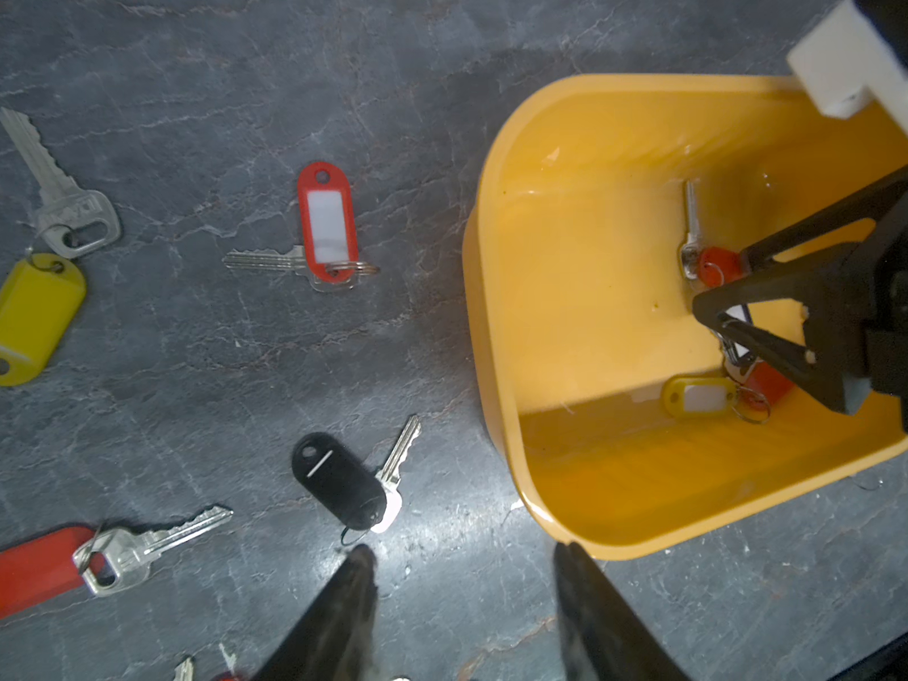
distance from fingertips to the yellow-tagged key near (20, 330) (m) = 0.178
side shift to align with the black-tagged key near (327, 466) (m) = left 0.062
the yellow tag near (693, 395) camera range (m) = 0.221
fingertip-to-red tag near (327, 211) displacement (m) = left 0.061 / up 0.061 / forward 0.112
end effector approach distance the black-tagged key near (327, 466) (m) = 0.067
gripper lateral delta to the yellow tag near (693, 395) (m) = right 0.133
